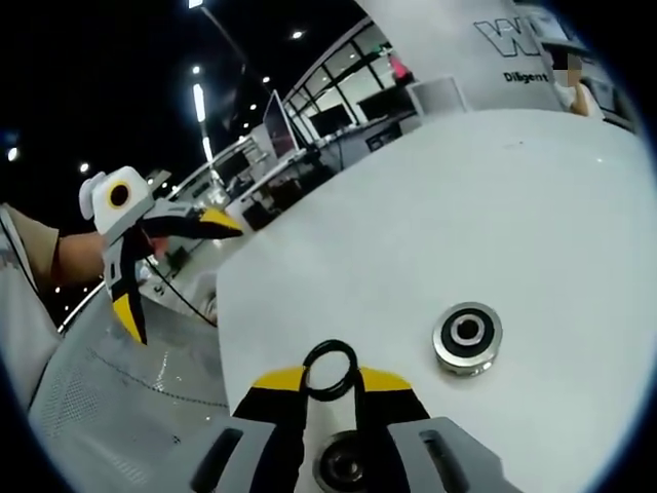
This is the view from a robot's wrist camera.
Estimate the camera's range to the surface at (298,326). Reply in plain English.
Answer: The z-distance from the camera to the surface at (298,326) is 7.8 in.
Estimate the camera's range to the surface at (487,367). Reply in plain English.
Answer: The z-distance from the camera to the surface at (487,367) is 3.4 in.
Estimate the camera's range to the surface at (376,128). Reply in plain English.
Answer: The z-distance from the camera to the surface at (376,128) is 67.5 in.
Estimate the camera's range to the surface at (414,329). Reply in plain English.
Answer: The z-distance from the camera to the surface at (414,329) is 5.4 in.
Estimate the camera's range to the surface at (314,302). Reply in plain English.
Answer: The z-distance from the camera to the surface at (314,302) is 8.5 in.
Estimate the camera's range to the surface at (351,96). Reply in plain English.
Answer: The z-distance from the camera to the surface at (351,96) is 115.6 in.
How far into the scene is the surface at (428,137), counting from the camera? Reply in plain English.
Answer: The camera is separated from the surface at (428,137) by 20.5 in.
